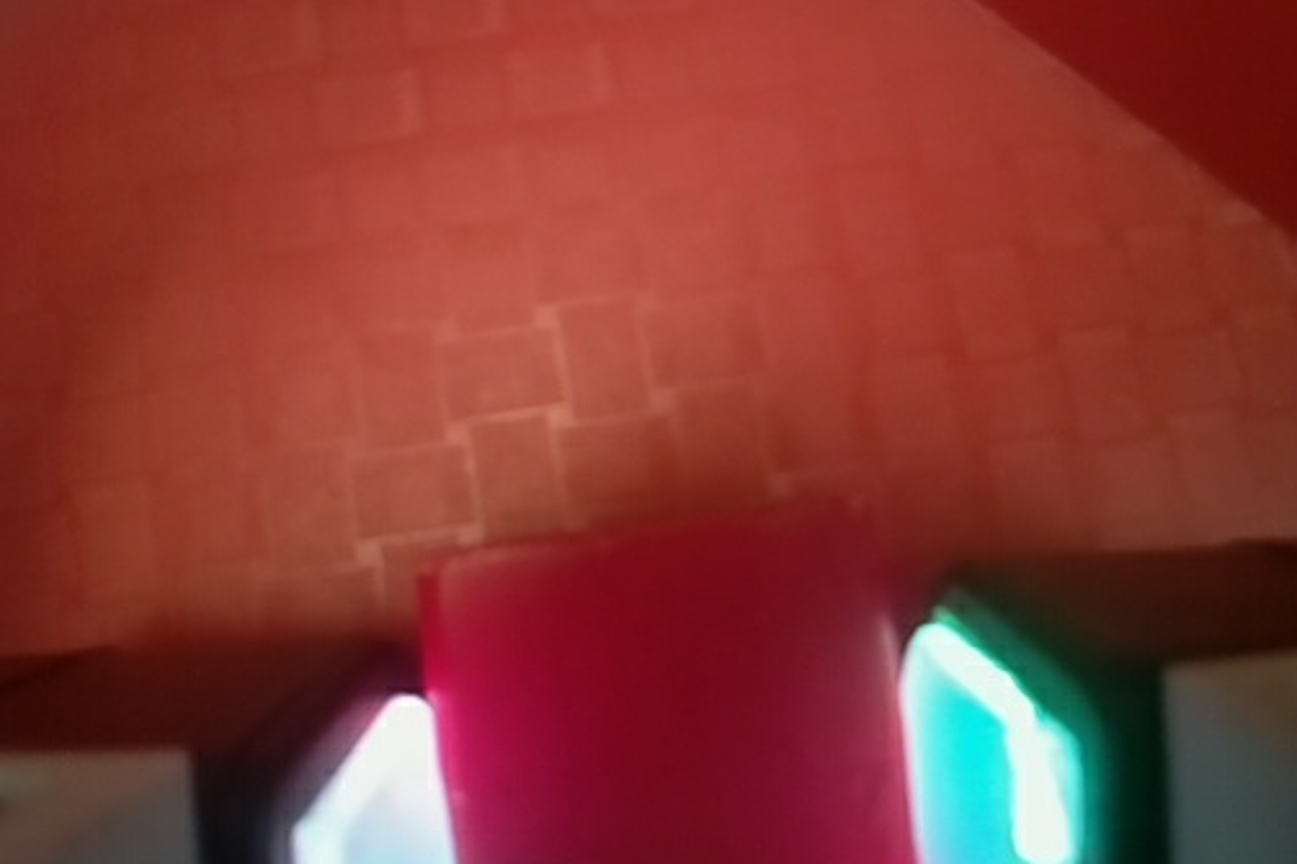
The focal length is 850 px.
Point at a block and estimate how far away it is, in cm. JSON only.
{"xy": [669, 764], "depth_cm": 5.2}
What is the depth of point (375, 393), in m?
0.068
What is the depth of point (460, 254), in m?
0.070
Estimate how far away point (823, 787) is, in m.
0.054
